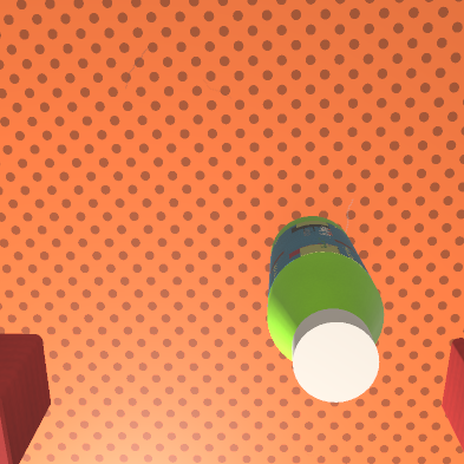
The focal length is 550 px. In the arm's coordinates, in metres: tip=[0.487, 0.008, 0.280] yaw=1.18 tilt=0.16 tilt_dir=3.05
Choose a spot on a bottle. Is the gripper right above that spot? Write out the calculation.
Bottle: at (324, 309)
Spot straight below the gripper: (268, 204)
Error right in the image ~ 0.023 m
Error up in the image ~ -0.016 m
Image right, in the arm's axes = (cos(yaw), sin(yaw)) = (cos(1.18), sin(1.18)) = (0.381, 0.925)
Image up, in the arm's axes = (-sin(yaw), cos(yaw)) = (-0.925, 0.381)
Move = error right * image right + error up * image up = 0.023 * (0.381, 0.925) + (-0.016) * (-0.925, 0.381) = (0.024, 0.015) m
New position = tip + move = (0.487, 0.008) + (0.024, 0.015) = (0.511, 0.023) m
Distance to move = sqrt(0.024**2 + 0.015**2) = 0.028 m
Lined up (within 0.02 m)? 0.028 >= 0.02, so no
